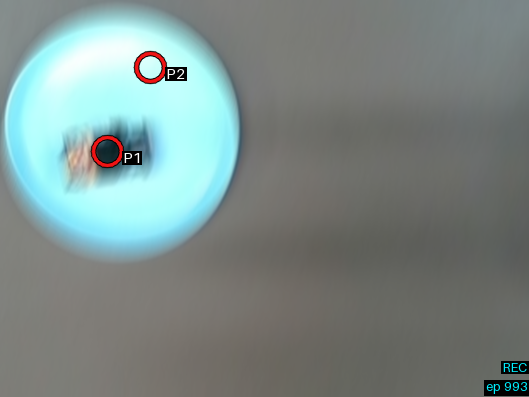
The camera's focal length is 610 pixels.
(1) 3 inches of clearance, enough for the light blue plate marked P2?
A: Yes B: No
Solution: B: No
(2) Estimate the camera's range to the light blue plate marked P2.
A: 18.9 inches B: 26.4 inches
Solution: A: 18.9 inches
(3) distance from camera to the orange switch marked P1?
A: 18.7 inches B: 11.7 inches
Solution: A: 18.7 inches
